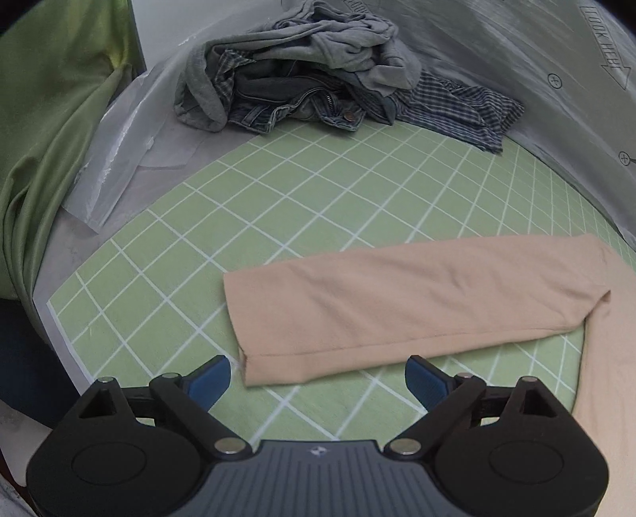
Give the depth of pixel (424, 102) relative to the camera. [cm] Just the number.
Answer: 38.9
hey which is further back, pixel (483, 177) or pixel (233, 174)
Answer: pixel (483, 177)
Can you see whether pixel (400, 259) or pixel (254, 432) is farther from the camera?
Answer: pixel (400, 259)
